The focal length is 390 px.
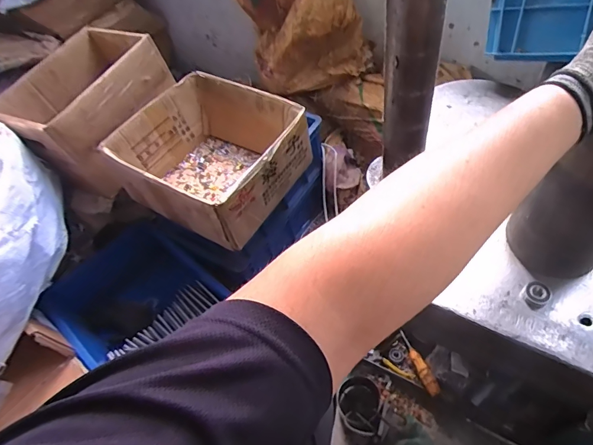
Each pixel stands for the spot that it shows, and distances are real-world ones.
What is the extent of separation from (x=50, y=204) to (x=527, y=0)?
965 millimetres

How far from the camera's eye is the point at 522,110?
0.272 metres

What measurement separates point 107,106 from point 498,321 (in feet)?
2.765

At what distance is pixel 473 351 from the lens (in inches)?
30.71

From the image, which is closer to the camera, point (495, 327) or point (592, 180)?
point (592, 180)

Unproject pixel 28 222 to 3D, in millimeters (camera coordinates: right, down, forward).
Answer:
(-453, 2, 754)

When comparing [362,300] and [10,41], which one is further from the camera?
[10,41]

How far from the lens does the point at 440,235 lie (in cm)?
23.1

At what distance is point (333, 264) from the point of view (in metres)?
0.222

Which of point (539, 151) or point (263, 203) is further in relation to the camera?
point (263, 203)

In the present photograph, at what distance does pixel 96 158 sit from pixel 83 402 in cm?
77.9

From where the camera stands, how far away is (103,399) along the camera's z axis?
7.64 inches

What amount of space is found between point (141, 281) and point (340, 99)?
733 mm

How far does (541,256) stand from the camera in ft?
1.537

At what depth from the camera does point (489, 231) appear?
0.277 meters

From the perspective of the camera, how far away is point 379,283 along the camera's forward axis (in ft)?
0.725

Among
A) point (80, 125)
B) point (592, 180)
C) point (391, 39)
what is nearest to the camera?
point (592, 180)

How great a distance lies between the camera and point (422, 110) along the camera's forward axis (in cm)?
50.2

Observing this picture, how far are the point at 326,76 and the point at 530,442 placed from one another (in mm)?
1016

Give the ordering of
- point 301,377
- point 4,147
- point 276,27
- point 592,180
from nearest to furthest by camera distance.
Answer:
point 301,377 → point 592,180 → point 4,147 → point 276,27

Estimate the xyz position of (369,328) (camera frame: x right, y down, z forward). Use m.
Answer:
(0.047, 0.066, 0.236)

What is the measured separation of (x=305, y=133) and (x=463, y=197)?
2.064ft

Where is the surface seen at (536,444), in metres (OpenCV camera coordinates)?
(0.487, 0.451, 0.719)
